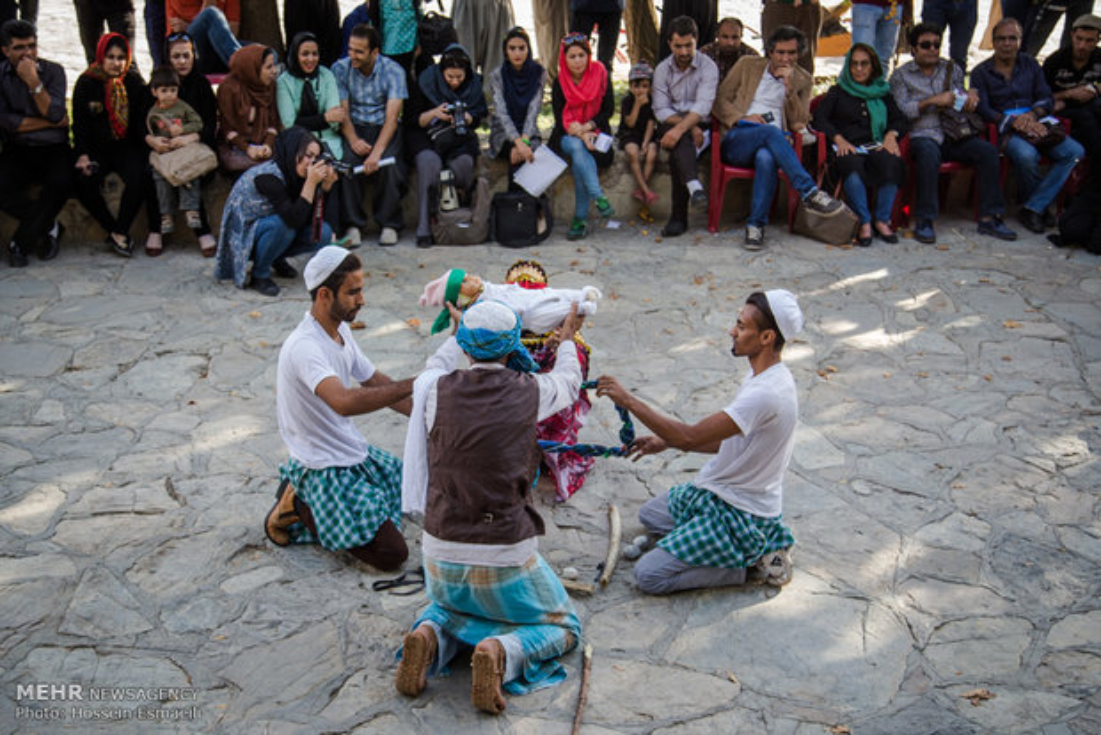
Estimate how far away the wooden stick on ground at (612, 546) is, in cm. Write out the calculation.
Opposite edges: (616, 505), (605, 586)
True span ≈ 39.6 cm
Apparent span = √((616 − 605)² + (586 − 505)²) = 82 px
Focal length ≈ 1020 px
Depth = focal length × true span ÷ apparent span = 1020 × 39.6 ÷ 82 = 492.6 cm
